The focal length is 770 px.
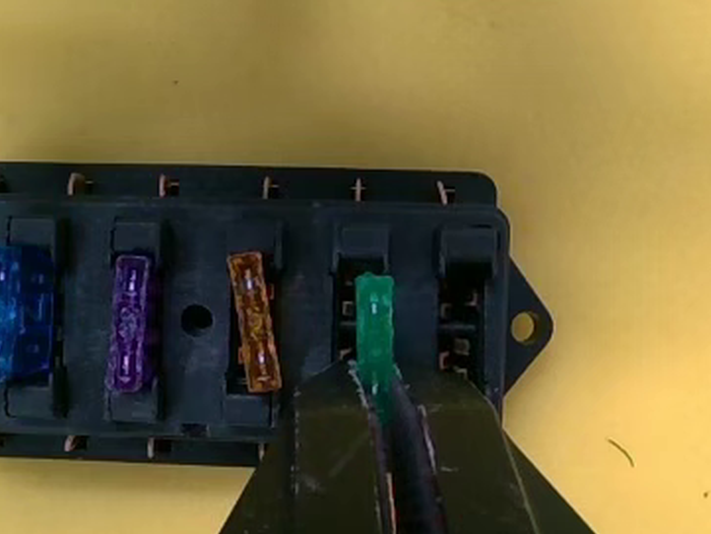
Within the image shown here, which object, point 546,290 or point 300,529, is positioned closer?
point 300,529

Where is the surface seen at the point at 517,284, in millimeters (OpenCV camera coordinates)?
(27, 3, 133)

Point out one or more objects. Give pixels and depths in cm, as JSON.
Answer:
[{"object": "fuse box", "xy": [201, 318], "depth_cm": 12.7}, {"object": "green fuse", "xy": [371, 332], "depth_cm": 10.7}]

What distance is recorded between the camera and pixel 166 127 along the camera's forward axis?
143 millimetres

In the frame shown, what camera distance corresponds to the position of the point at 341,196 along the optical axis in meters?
0.133

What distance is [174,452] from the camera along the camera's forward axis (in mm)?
129

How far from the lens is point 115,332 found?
0.120 metres

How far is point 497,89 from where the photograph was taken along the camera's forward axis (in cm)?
14.3

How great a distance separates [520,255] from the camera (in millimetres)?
139

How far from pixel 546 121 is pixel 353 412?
0.083m

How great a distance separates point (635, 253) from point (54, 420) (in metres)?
0.103

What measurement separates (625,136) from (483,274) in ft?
0.133

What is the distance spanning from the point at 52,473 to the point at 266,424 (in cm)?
4.4

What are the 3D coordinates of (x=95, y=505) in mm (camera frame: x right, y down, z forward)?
(-46, 43, 133)

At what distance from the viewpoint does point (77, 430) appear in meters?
0.123

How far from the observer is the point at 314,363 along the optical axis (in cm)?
12.2

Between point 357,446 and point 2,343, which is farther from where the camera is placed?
point 2,343
